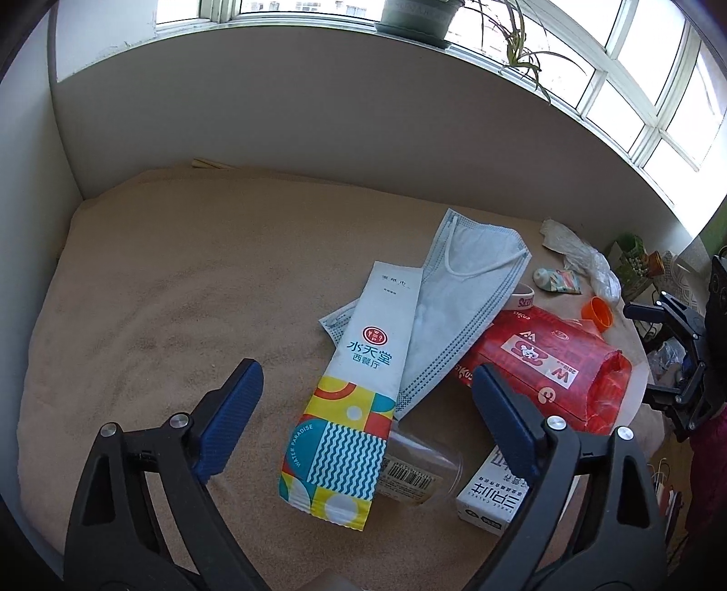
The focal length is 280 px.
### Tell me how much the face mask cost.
Can't tell from the photo.

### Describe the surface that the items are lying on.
They are lying on a soft-looking, brownish-beige cloth surface.

### What distance is the spot at pixel column 309, row 354 from the camera at in m?
0.191 meters

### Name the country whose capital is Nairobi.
Kenya

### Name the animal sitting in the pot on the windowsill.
There is no animal visible in the pot; it holds a plant with long, thin leaves.

### Which is nearest the camera out of the colourful paper sleeve seen at column 357, row 391 and the blue face mask seen at column 459, row 291?
The colourful paper sleeve

